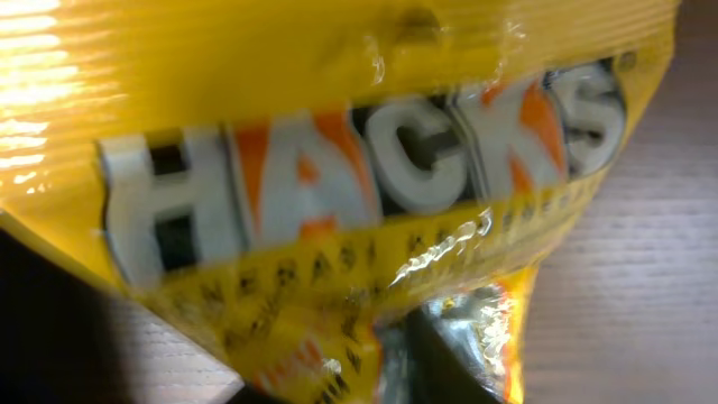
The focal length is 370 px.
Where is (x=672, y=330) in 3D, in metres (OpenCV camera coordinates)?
(0.131, 0.054, 0.150)

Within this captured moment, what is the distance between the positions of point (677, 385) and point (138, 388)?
0.777 feet

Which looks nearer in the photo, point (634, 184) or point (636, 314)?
point (634, 184)

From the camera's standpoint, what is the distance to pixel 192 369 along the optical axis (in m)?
0.132

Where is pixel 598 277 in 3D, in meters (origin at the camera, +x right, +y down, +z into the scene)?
(0.088, 0.028, 0.130)

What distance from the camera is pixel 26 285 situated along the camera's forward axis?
4.24 inches

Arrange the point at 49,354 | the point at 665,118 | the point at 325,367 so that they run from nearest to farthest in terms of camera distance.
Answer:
the point at 325,367
the point at 665,118
the point at 49,354

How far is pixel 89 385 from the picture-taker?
13.1 cm

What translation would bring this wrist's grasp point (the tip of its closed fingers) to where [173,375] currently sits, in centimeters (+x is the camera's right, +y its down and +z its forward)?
(-6.7, 2.9, 3.8)

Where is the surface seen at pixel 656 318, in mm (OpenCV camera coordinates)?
(121, 47, 145)

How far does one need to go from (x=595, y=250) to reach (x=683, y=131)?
44 mm

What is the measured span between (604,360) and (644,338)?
0.061 feet

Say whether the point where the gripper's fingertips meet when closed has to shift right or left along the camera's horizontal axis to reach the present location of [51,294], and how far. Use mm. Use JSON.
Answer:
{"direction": "left", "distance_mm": 93}

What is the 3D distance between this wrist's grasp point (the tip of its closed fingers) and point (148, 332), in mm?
76

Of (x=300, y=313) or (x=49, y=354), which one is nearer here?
(x=300, y=313)

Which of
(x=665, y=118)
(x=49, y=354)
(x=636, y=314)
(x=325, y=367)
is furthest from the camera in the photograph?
(x=636, y=314)

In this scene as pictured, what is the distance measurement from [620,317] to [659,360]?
0.139 ft

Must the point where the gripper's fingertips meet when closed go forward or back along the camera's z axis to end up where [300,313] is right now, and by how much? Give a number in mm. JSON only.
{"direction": "back", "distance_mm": 28}

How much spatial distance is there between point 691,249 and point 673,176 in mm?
36

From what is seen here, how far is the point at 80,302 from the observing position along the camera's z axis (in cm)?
11.4

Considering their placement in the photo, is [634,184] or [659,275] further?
[659,275]

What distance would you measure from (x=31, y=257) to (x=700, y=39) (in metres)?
0.189

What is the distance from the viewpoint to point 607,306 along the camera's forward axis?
0.455 feet

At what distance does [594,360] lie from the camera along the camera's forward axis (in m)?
0.155

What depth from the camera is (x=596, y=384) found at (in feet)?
0.536

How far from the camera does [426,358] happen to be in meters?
0.064

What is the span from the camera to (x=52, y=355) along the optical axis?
0.122 metres
